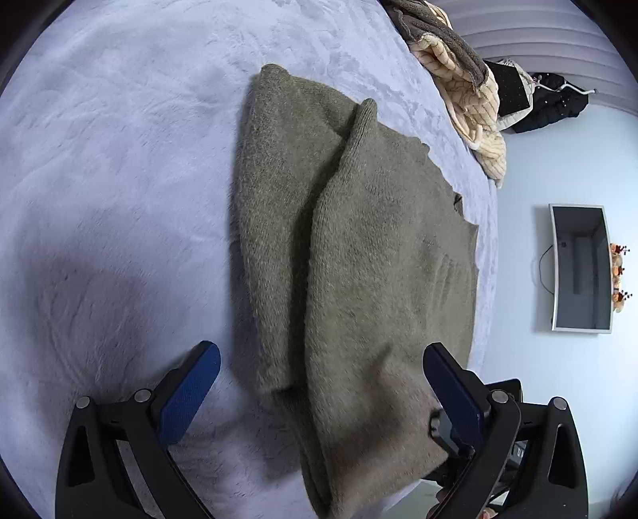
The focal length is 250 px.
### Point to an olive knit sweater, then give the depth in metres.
359,259, 0.135 metres

